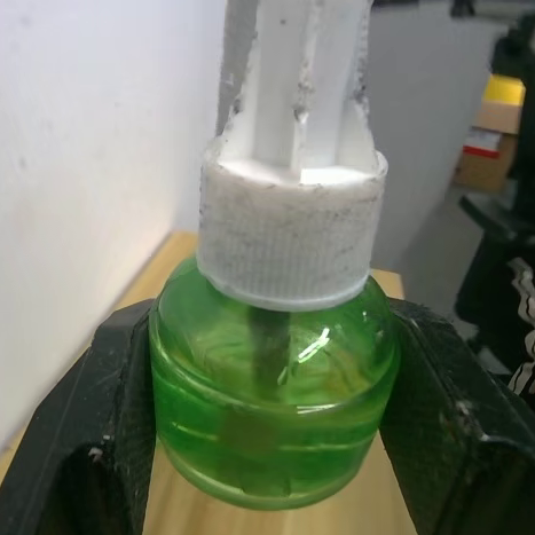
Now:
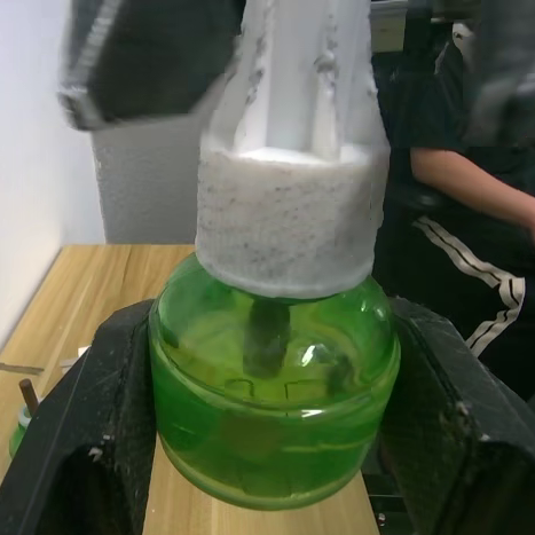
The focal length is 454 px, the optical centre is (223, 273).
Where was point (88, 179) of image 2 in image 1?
hidden
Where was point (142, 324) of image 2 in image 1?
on the gripper
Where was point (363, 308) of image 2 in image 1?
on the gripper
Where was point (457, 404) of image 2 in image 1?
on the gripper
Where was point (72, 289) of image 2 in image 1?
hidden
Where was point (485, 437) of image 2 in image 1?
on the gripper
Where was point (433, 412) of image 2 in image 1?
on the gripper
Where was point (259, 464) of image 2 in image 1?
on the gripper
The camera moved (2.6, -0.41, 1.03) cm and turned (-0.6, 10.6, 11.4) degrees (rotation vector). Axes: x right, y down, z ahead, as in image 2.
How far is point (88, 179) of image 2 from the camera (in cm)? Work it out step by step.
Match in image 1: hidden, so can't triangulate
Depth by eye: about 66.4 cm
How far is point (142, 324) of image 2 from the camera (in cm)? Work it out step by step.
Match in image 1: it moves with the camera, so can't triangulate
Depth by eye: about 7.7 cm
